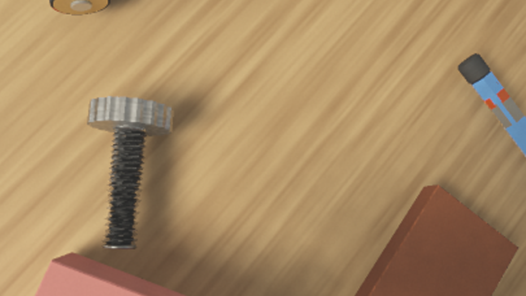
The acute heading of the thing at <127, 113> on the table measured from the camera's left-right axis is 87°.
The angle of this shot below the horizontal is 76°.
